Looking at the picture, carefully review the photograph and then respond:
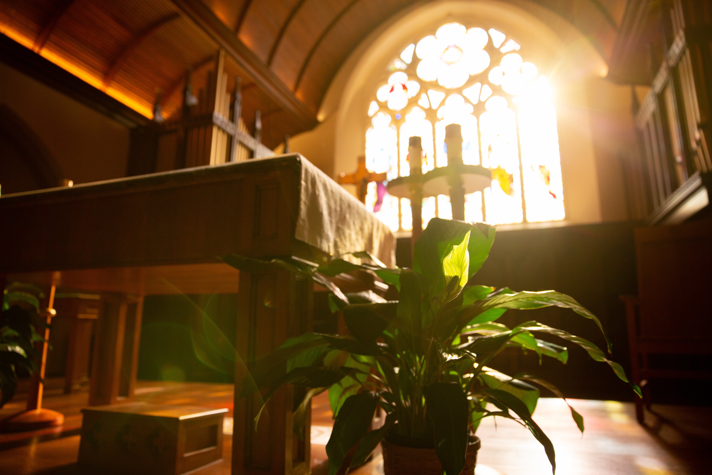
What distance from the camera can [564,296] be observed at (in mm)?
1142

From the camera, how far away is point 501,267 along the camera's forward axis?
4.93 metres

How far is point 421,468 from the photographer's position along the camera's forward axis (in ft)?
3.61

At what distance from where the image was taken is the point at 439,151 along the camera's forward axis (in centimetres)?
675

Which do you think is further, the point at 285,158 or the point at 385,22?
the point at 385,22

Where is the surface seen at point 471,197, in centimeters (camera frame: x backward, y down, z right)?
(-640, -54, 158)

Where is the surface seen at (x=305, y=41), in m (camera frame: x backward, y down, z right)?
(-6.55, -2.75, -0.72)

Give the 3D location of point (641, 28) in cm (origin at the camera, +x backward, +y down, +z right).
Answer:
(-454, -203, 278)

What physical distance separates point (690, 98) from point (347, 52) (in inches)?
193

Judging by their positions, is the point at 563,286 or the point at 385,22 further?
the point at 385,22

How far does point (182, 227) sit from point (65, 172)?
14.3ft

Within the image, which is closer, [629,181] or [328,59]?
[629,181]

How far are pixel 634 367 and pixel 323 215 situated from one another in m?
2.12

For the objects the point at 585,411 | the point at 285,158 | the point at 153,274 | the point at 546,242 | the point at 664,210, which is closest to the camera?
the point at 285,158

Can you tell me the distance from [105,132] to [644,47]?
604cm

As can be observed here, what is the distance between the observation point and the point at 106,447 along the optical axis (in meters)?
1.56

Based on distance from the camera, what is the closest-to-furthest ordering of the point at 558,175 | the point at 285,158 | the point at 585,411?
the point at 285,158 → the point at 585,411 → the point at 558,175

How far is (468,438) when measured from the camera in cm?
119

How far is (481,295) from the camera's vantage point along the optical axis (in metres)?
1.32

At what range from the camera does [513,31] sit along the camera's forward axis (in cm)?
672

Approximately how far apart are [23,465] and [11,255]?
77cm

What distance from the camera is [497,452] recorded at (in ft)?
5.82

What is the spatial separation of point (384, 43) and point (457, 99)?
1465mm
